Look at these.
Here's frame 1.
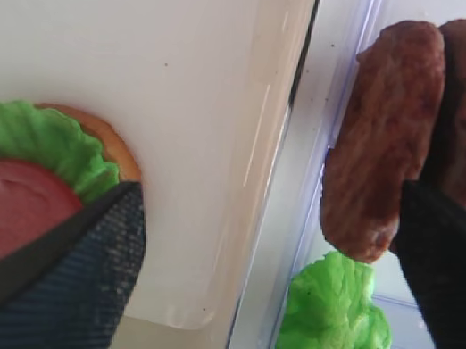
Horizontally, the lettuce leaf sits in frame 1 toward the right.
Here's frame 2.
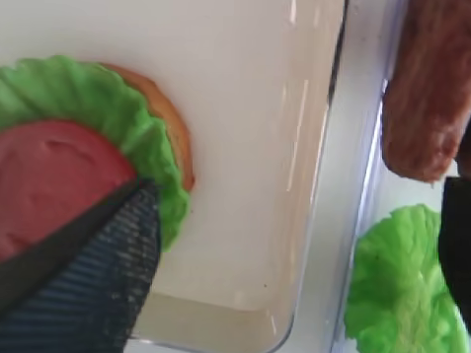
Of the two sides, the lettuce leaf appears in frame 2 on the right.
